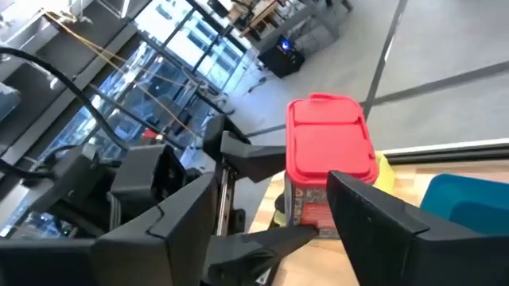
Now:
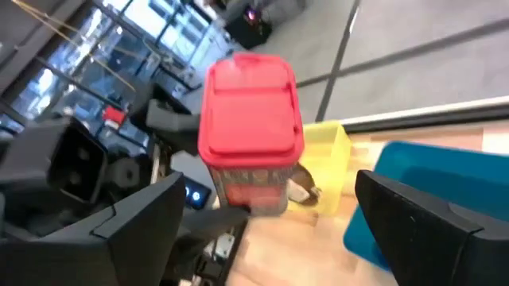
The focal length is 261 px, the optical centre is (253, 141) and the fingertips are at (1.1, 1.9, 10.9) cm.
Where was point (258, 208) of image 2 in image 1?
[324, 230]
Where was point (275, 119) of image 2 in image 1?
[352, 147]
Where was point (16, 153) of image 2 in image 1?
[126, 170]
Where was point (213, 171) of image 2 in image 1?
[297, 190]
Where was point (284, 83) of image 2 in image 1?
[356, 117]
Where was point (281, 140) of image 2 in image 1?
[358, 164]
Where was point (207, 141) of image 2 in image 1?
[294, 163]
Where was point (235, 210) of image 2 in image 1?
[307, 231]
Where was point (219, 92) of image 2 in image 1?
[300, 124]
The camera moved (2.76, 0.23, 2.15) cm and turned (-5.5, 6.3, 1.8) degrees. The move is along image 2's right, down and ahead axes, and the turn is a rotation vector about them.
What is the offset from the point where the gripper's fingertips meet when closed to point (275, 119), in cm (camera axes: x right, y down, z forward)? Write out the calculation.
Match in image 1: (352, 147)
Lens distortion: small
Without the rotation = (352, 147) rotated by (5.5, -6.3, -1.8) degrees = (320, 120)
Parallax in x = 320 − 275 = 45 px
Pixels from centre = 320 − 253 = 67 px
Depth = (focal length × move right − pixels from centre × move ahead) ÷ parallax = (261 × 2.76 − 67 × 2.15) ÷ 45 = (720.36 − 144.05) ÷ 45 = 576.31 ÷ 45 = 12.8 cm
Right of the camera = (x − centre x) × depth ÷ focal length = (275 − 253) × 12.8 ÷ 261 = 1.1 cm
Down from the camera = (y − centre y) × depth ÷ focal length = (119 − 141) × 12.8 ÷ 261 = -1.1 cm
From the fingertips = (right, down, depth) − fingertips = (1.1, -1.1, 12.8) − (1.1, 1.9, 10.9) = (0.0, -3.0, 1.9) cm
If I closed now, would that point be between the fingertips? no
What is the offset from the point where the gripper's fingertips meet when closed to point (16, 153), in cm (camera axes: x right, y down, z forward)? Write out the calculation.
Match in image 1: (126, 170)
Lens distortion: small
Without the rotation = (126, 170) rotated by (5.5, -6.3, -1.8) degrees = (90, 150)
Parallax in x = 90 − 16 = 74 px
Pixels from centre = 90 − 253 = -163 px
Depth = (focal length × move right − pixels from centre × move ahead) ÷ parallax = (261 × 2.76 − (-163) × 2.15) ÷ 74 = (720.36 − (-350.45)) ÷ 74 = 1070.81 ÷ 74 = 14.5 cm
Right of the camera ≈ -13.4 cm
Down from the camera ≈ 0.7 cm
From the fingertips = (right, down, depth) − fingertips = (-13.4, 0.7, 14.5) − (1.1, 1.9, 10.9) = (-14.5, -1.2, 3.6) cm
If I closed now, would that point be between the fingertips? no
